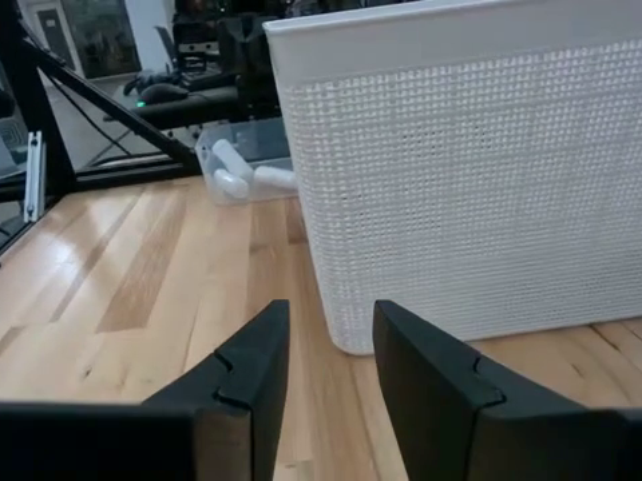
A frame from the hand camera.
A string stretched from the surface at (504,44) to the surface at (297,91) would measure 4.0 inches.
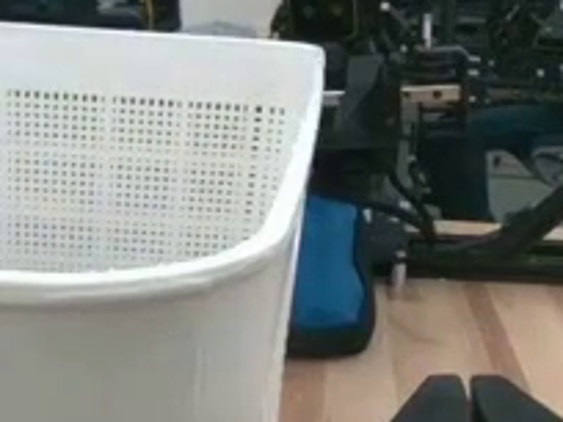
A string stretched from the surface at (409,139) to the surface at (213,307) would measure 20.2 inches.
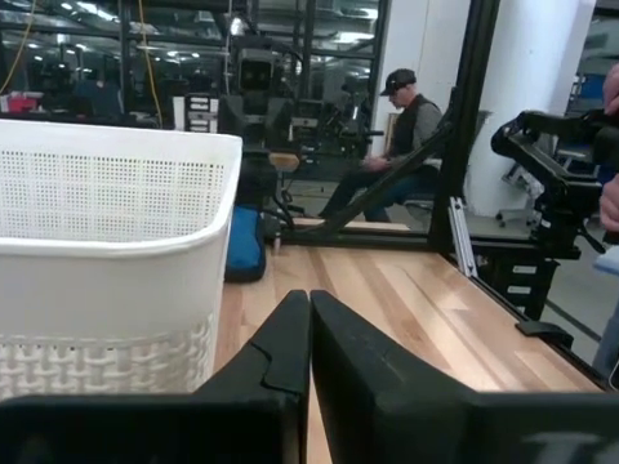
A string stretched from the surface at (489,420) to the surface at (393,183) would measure 29.5 inches.
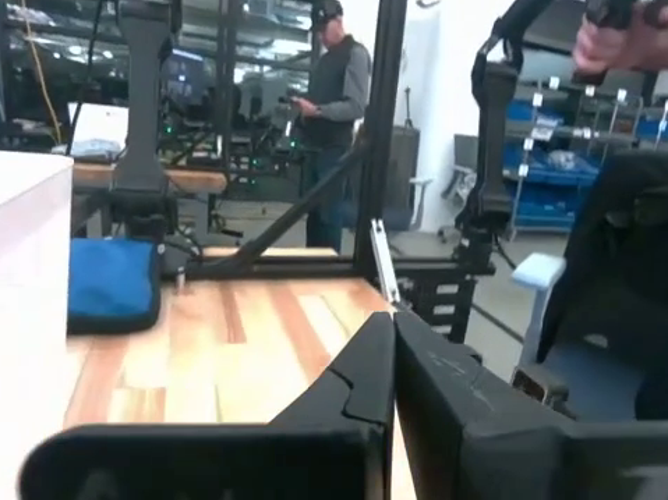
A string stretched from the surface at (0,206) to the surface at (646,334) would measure 54.7 inches.
